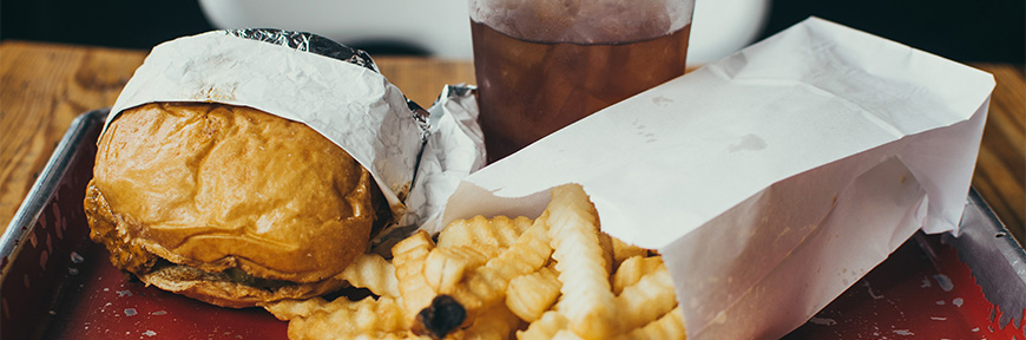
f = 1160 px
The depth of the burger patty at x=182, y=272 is 40.5 centimeters.
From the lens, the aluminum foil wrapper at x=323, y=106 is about 41.6 centimeters away.
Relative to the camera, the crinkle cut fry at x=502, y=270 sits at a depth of 37.0 centimeters.
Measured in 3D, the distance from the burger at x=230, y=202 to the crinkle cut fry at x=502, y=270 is 9.5 centimeters.
